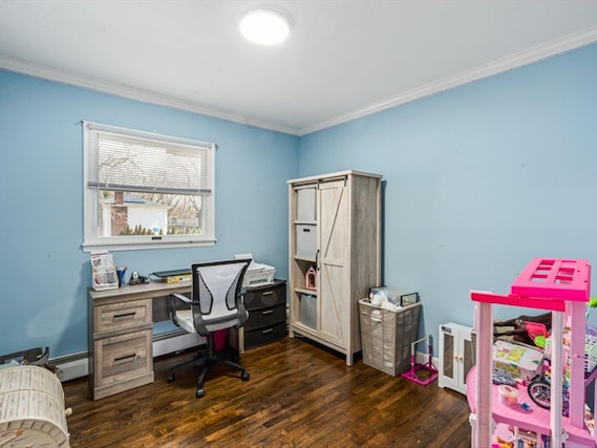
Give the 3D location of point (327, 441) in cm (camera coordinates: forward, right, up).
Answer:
(197, 19, -137)

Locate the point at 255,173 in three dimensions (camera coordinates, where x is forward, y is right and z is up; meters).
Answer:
(3.93, -0.54, 0.63)

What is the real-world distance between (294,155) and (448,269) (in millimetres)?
2500

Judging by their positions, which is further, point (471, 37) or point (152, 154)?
point (152, 154)

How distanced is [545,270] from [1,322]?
3525 millimetres

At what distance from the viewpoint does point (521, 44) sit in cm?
218

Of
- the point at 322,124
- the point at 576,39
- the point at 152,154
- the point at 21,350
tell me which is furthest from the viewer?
the point at 322,124

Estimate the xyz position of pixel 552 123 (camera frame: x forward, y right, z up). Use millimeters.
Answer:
(2197, 1802, 714)

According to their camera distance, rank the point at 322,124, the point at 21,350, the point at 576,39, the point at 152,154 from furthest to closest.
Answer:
the point at 322,124
the point at 152,154
the point at 21,350
the point at 576,39

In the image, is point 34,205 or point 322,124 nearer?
point 34,205

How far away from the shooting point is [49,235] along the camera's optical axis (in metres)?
2.65

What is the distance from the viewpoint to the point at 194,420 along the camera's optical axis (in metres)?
2.19

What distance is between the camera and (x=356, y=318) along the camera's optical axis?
10.0ft

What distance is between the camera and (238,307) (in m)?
2.84

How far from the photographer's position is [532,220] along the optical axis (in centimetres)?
228

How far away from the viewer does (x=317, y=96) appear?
3.16 metres

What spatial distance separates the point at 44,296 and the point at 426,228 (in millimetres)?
3382

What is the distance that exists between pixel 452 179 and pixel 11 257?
3703 millimetres

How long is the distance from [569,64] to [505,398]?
2.30 m

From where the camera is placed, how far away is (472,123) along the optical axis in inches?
103

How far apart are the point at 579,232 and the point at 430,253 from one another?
108 centimetres

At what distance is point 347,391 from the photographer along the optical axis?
8.31 ft

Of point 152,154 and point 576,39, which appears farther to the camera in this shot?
point 152,154
